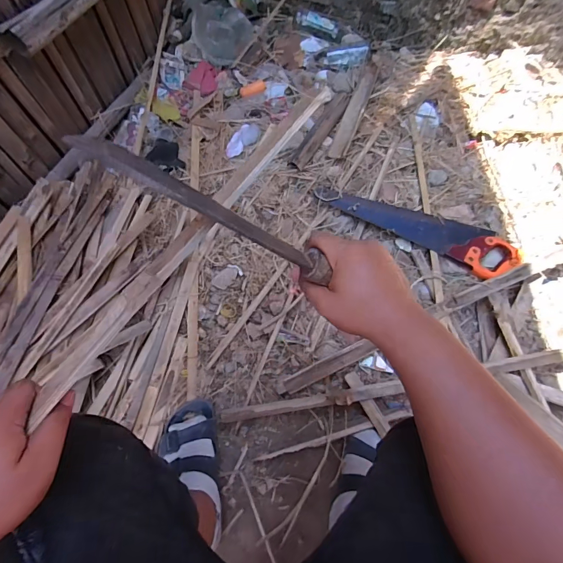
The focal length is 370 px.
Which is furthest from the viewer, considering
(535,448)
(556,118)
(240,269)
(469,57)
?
(469,57)

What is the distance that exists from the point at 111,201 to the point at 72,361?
0.410 metres

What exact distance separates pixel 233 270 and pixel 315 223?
23.6 centimetres

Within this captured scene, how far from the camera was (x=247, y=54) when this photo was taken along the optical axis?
1.185m

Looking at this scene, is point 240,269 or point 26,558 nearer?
point 26,558

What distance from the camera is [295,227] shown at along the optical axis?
0.942 metres

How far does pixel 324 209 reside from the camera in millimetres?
934

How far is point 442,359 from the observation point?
310 mm

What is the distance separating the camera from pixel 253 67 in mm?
1166

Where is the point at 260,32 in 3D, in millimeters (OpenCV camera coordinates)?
(-68, -813, 1200)

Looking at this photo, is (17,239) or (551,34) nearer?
(17,239)

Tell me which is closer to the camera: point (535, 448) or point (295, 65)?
point (535, 448)

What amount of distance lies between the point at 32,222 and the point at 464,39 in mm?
1338

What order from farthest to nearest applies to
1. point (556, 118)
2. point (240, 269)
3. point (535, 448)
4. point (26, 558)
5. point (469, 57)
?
point (469, 57), point (556, 118), point (240, 269), point (26, 558), point (535, 448)

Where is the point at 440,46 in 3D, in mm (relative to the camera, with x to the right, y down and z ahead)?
(507, -753, 1175)

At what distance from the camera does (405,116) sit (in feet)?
3.471

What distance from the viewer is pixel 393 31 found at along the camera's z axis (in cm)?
118.5

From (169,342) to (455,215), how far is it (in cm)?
75.4

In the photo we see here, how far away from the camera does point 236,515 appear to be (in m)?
0.707

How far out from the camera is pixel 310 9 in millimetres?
1233

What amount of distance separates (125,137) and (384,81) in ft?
2.620

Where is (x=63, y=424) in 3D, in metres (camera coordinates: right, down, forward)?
(-0.180, 0.118, 0.303)

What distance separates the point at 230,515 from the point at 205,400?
21.9 centimetres
